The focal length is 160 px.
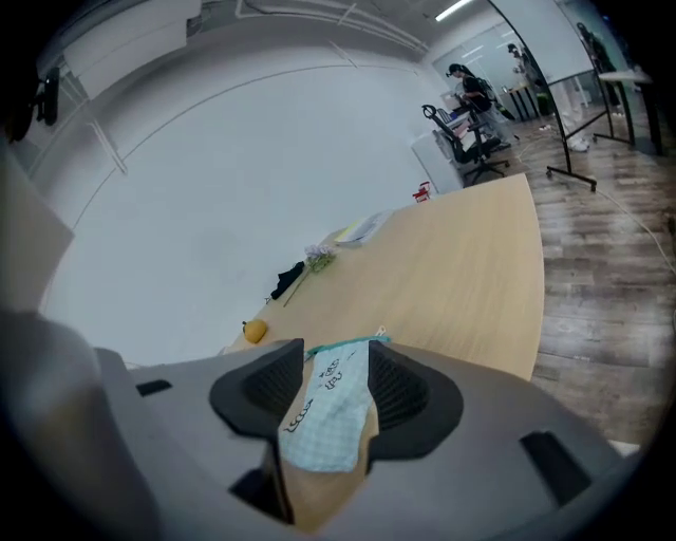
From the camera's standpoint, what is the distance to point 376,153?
4.214 feet

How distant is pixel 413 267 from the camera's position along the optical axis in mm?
288

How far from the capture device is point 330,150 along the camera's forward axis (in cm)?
106.6

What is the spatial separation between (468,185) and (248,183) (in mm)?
2412

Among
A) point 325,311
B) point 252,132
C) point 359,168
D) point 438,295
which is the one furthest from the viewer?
point 359,168

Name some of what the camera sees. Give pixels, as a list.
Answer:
- pouch [333, 408]

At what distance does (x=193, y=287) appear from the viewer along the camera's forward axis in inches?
27.00

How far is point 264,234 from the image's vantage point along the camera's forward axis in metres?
0.875

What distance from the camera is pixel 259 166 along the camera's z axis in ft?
2.753

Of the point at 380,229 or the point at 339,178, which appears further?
the point at 339,178

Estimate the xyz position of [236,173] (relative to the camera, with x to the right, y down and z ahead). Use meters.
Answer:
(-0.605, -0.547, 0.776)

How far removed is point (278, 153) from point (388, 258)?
40.35 inches

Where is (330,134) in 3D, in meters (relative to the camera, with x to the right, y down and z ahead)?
(-0.061, -1.047, 1.063)

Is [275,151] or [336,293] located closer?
[336,293]

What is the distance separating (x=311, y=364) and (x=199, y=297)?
2.706 ft

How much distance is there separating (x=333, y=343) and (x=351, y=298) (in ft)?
0.391

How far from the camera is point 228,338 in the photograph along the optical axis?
773mm

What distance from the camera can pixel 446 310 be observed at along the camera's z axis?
0.602 feet
